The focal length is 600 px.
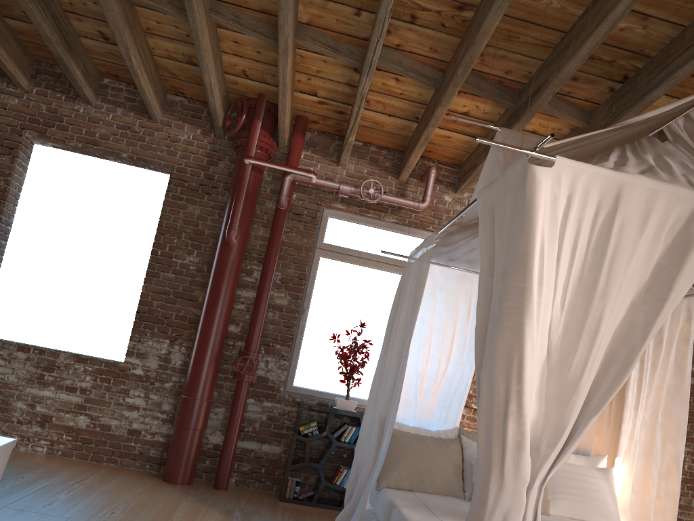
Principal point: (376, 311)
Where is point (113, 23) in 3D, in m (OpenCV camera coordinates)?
(-1.79, -1.96, 4.05)

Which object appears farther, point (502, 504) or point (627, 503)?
point (627, 503)

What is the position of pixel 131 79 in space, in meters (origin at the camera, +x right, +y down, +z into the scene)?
(-2.22, -2.09, 5.39)

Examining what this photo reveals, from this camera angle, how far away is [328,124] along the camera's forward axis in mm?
5532

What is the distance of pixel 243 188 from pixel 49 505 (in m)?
2.78

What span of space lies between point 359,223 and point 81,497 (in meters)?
3.29

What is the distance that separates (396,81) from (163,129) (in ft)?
7.50

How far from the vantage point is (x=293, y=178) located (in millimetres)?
5246

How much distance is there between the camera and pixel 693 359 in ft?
20.0

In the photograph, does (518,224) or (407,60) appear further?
(407,60)

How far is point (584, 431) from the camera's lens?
2157 mm

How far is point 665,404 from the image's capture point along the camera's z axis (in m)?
4.00

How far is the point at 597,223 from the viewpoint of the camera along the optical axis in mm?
2247

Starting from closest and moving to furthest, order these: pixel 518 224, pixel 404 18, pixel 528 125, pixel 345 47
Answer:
pixel 518 224 < pixel 404 18 < pixel 345 47 < pixel 528 125

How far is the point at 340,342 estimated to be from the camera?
5.67 metres

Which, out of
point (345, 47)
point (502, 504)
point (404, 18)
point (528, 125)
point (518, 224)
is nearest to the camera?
point (502, 504)

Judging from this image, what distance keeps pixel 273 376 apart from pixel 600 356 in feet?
12.3

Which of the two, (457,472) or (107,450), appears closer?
(457,472)

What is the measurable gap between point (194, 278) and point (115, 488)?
6.24 feet

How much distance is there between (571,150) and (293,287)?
11.2ft

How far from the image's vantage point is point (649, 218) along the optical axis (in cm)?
224

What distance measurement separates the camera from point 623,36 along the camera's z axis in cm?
366

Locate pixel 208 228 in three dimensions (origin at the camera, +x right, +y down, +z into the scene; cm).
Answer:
(-155, -77, 548)
